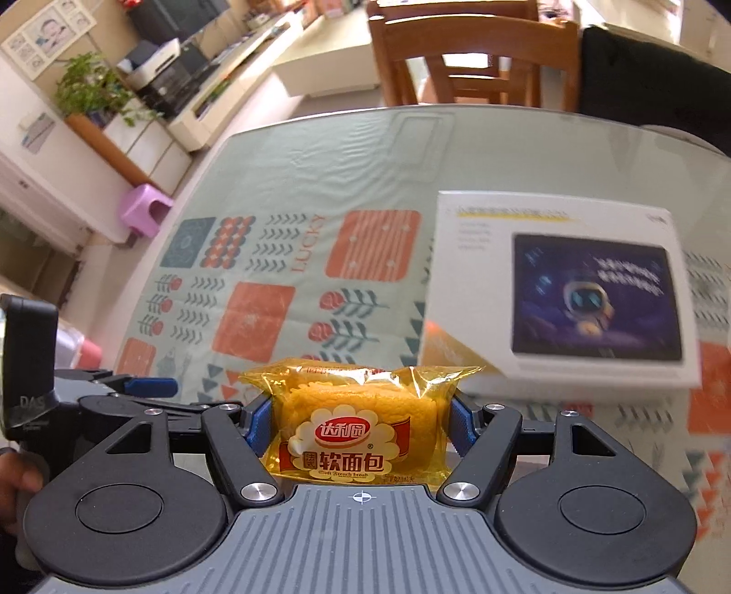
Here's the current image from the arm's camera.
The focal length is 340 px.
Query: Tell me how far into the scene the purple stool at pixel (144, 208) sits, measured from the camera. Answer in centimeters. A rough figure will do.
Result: 186 centimeters
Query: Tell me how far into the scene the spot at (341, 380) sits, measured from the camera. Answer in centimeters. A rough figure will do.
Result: 12 centimeters
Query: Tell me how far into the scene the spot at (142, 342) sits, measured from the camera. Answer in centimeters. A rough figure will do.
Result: 48 centimeters
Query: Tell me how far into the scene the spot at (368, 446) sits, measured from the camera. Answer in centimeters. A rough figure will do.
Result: 11 centimeters
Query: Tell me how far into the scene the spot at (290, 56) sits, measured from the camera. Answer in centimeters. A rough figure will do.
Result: 169 centimeters
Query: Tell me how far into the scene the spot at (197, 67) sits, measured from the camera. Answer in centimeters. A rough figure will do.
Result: 203 centimeters
